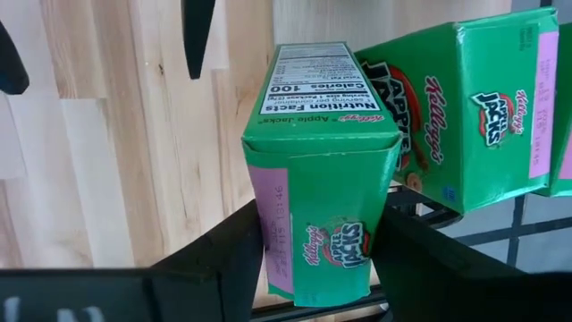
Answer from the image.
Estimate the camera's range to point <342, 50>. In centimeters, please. 15.5 cm.
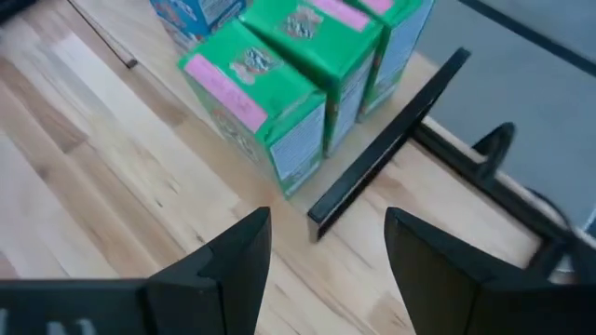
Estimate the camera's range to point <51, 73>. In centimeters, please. 48.2 cm.
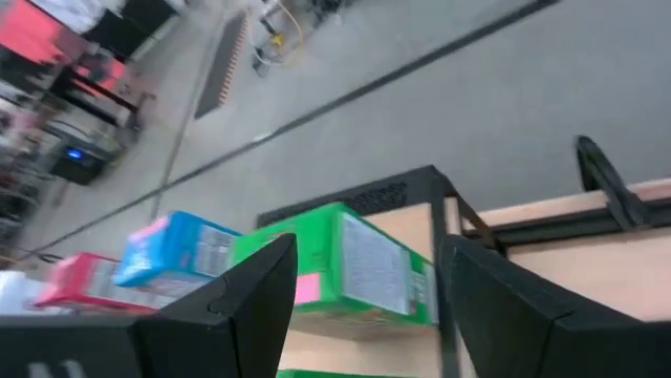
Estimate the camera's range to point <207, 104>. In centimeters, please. 336.0 cm.
